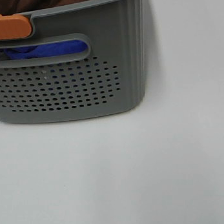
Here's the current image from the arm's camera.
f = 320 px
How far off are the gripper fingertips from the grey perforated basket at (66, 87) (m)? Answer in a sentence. The separation between the fingertips and the grey perforated basket at (66, 87) measures 0.284 m.
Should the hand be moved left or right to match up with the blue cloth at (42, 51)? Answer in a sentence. In this image, the blue cloth at (42, 51) sits on the gripper's left.
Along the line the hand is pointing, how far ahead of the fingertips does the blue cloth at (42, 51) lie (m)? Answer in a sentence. For the fingertips to be even with the blue cloth at (42, 51), the arm must advance 0.248 m.
